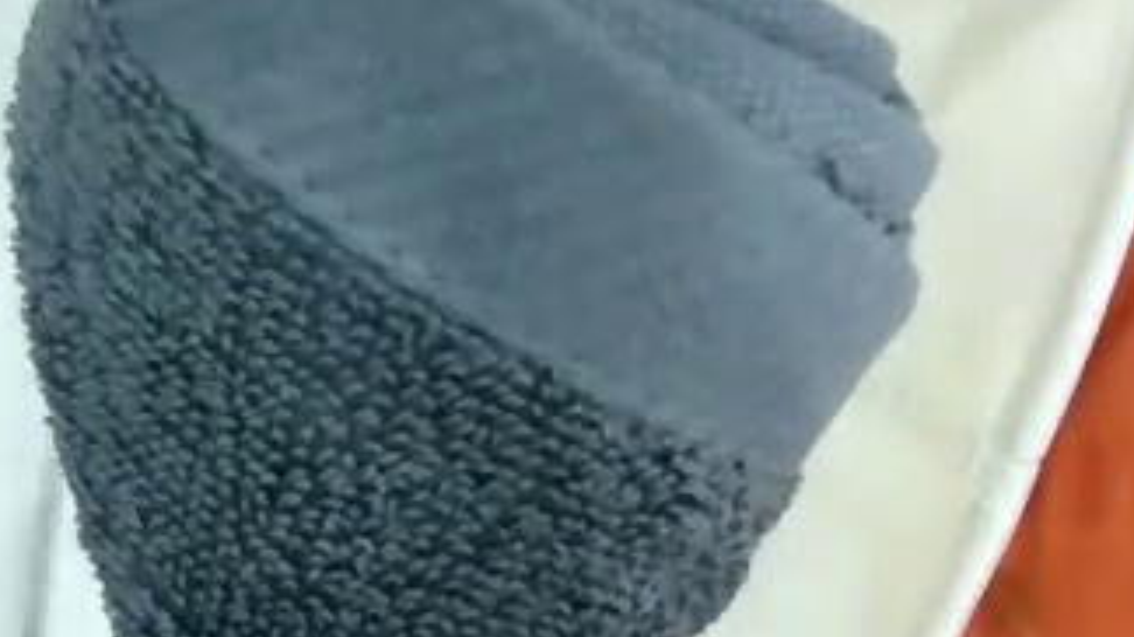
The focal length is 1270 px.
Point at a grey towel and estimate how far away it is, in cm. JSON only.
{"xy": [467, 197], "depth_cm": 8.3}
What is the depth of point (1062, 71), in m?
0.26
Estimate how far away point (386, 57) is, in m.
0.08
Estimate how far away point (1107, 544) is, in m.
0.47
